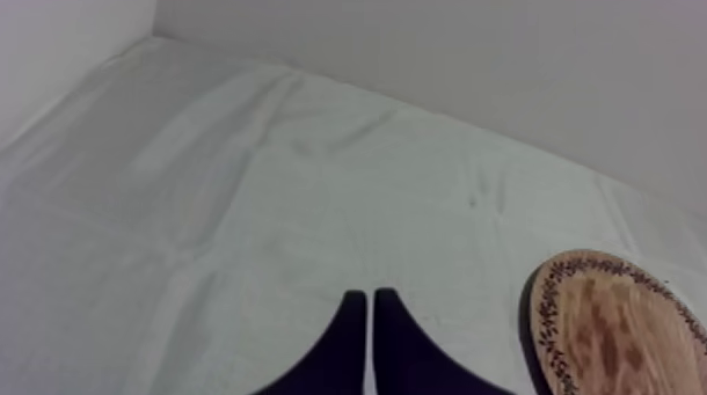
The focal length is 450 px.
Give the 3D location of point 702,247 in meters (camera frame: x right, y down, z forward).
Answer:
(0.571, 0.080, 0.565)

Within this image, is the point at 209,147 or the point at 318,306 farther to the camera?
the point at 209,147

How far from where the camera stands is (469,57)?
0.610 meters

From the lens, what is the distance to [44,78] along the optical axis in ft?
1.426

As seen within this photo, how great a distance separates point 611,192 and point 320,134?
1.476ft

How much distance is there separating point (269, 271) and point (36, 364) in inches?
7.89

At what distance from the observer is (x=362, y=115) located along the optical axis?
23.29 inches

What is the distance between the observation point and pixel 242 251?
0.366 metres

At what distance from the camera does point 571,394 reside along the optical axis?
29.1cm

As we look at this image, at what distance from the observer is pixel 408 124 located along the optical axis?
1.984 ft

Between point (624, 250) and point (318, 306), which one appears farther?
point (624, 250)

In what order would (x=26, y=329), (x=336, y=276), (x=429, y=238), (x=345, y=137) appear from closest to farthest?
(x=26, y=329)
(x=336, y=276)
(x=429, y=238)
(x=345, y=137)

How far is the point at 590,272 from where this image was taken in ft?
1.399

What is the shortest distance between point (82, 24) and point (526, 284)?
0.606 metres

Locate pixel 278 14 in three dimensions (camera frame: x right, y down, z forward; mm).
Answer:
(-112, -273, 623)

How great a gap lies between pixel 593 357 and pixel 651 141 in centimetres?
46.0

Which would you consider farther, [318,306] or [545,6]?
[545,6]

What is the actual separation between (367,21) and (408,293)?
41.0cm

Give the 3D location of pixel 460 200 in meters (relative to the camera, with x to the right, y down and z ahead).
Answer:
(0.120, 0.004, 0.492)

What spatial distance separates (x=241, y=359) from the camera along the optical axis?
0.939 ft

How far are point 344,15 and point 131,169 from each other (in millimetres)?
374

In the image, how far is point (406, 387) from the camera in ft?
0.224

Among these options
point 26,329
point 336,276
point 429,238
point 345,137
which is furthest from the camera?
point 345,137
